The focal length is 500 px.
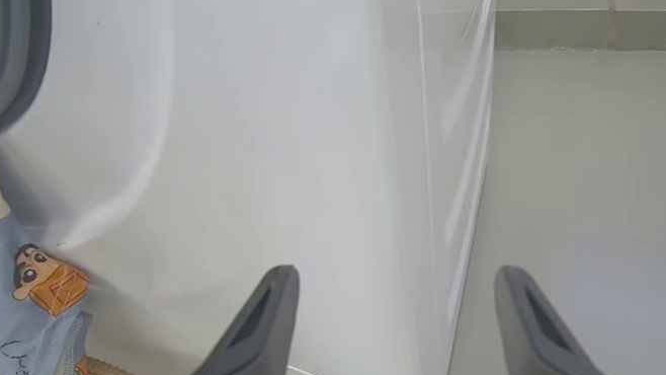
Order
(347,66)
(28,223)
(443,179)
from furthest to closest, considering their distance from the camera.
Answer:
(28,223), (443,179), (347,66)

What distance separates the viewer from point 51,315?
1.025 ft

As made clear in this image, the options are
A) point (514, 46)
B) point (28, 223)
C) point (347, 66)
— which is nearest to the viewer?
point (347, 66)

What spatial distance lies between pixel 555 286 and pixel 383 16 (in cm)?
42.2

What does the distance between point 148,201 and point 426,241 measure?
0.472 ft

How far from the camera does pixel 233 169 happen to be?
219 mm

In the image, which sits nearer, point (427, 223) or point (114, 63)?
point (114, 63)

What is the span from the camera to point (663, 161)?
59.0 cm

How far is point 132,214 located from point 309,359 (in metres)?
0.14

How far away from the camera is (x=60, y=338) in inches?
12.48

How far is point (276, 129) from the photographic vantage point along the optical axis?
196mm

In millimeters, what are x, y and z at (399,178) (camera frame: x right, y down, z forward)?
(27, -3, 198)

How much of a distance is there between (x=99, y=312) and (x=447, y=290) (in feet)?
0.84

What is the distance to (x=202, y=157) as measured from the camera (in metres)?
0.22

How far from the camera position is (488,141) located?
0.65 metres

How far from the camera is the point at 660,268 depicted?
18.74 inches

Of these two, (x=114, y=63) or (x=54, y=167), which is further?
(x=54, y=167)

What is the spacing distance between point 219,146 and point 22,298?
0.19 metres

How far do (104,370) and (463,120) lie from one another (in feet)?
1.00

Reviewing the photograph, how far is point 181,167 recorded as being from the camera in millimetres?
228

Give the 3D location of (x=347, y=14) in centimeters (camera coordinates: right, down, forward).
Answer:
(0.5, -5.3, 15.4)

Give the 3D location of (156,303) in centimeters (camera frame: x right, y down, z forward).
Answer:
(-11.4, 7.6, 33.3)
